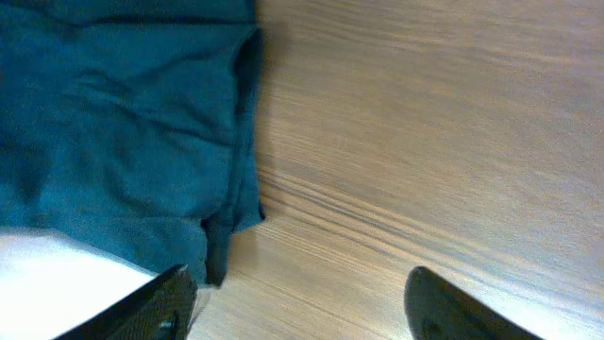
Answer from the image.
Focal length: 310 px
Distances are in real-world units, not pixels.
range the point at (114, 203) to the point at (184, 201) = 9 cm
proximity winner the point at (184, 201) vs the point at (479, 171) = the point at (479, 171)
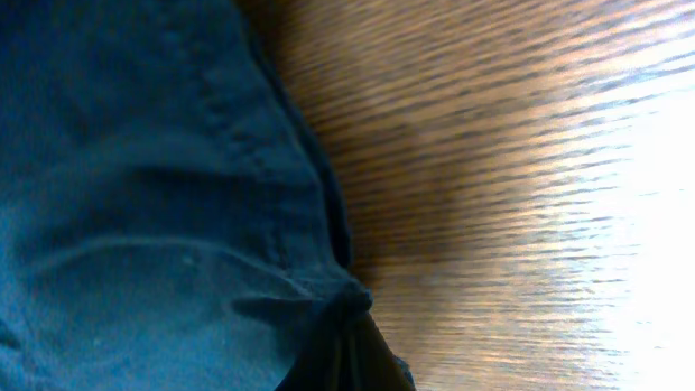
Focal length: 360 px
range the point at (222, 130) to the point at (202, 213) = 2 cm
